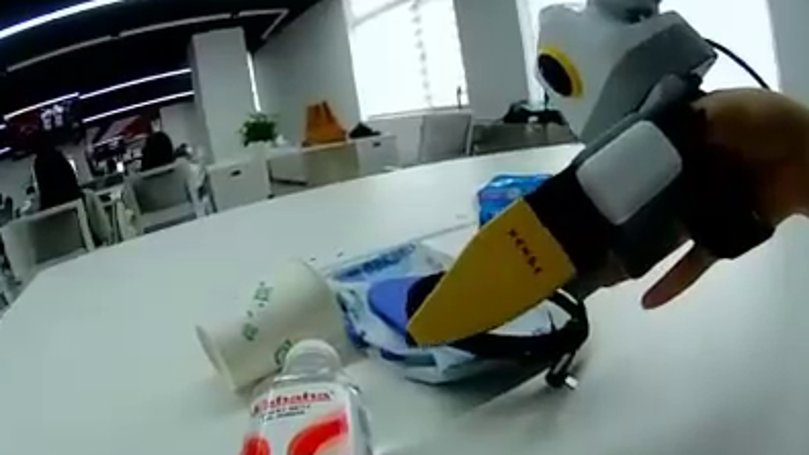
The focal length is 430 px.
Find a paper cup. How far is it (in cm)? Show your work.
Pixel: (287, 306)
Edges: (211, 362), (335, 299)
Apparent span = sqrt((335 - 211)^2 + (362 - 299)^2) = 139 px
Actual span: about 9.6 cm
Distance from the camera = focal length * actual span / apparent span = 430 * 9.6 / 139 = 29.7 cm
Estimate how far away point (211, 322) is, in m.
0.280
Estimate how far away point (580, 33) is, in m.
0.146
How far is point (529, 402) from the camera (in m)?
0.234
